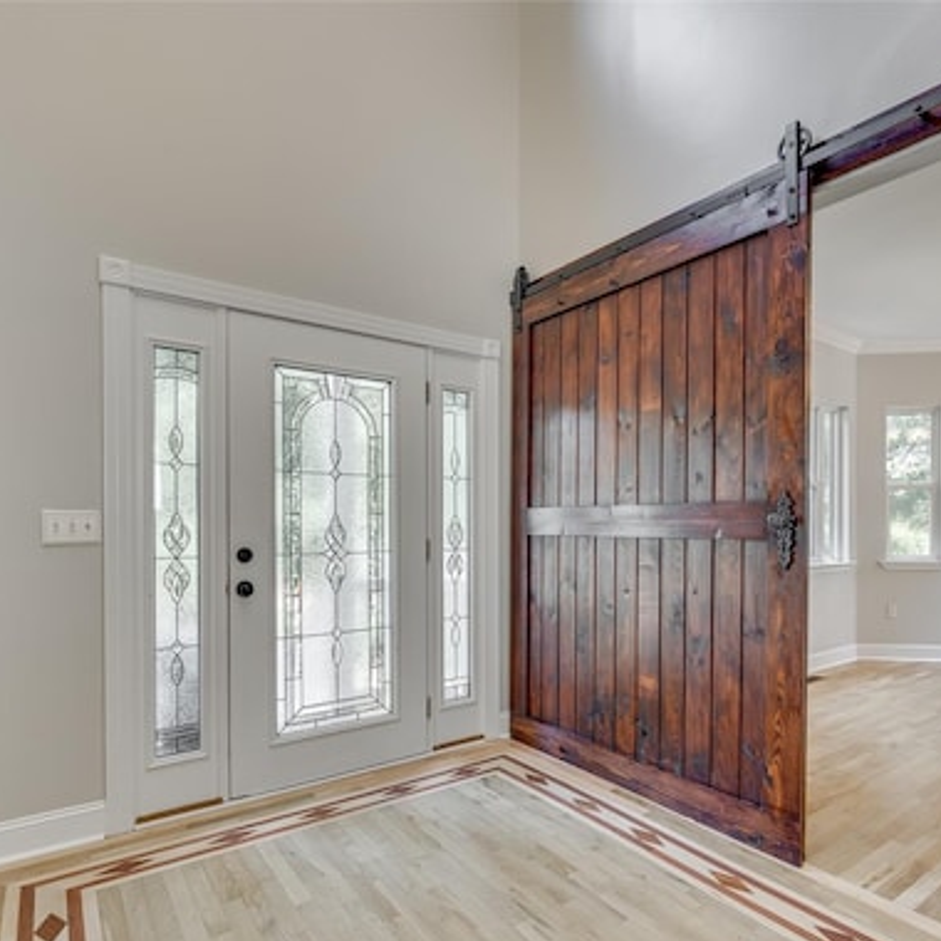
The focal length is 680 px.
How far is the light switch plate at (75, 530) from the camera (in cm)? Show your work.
Edge pixels: (40, 527), (102, 527)
Real size ≈ 21.5 cm
Size in the image = 102 - 40 = 62 px
Depth = focal length * real size / size in the image = 680 * 21.5 / 62 = 235.8 cm
